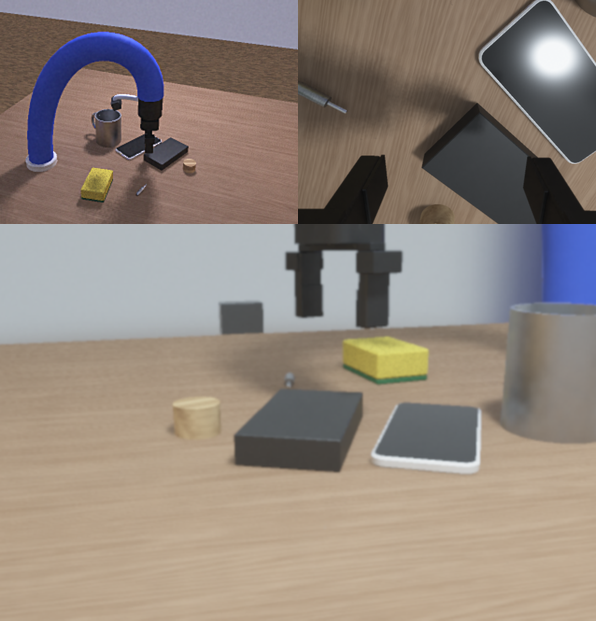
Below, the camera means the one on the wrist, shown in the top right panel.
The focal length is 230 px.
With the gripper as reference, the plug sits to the left.
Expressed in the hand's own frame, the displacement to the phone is 3.4 inches to the right, 1.3 inches up and 3.1 inches forward.
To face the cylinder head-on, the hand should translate 0.8 inches to the left and 4.2 inches down.
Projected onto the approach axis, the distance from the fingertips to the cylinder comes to 2.4 inches.
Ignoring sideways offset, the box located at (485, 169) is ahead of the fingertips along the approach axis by 2.4 inches.
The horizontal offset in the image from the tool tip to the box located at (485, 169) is 1.0 inches to the right.
